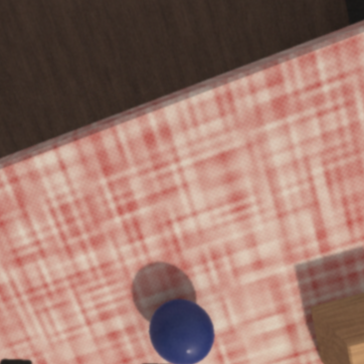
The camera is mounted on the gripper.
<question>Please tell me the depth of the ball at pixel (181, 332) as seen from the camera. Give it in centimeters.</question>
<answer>It's roughly 18.4cm from the lens.</answer>
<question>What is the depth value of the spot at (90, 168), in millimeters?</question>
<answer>Looks like 186mm.</answer>
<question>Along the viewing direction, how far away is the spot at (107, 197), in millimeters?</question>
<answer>Estimated at 191mm.</answer>
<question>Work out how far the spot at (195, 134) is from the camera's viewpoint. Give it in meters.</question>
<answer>It's roughly 0.193m from the lens.</answer>
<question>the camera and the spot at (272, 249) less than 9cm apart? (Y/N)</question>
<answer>N</answer>
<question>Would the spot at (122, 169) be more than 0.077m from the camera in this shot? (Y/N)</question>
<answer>Y</answer>
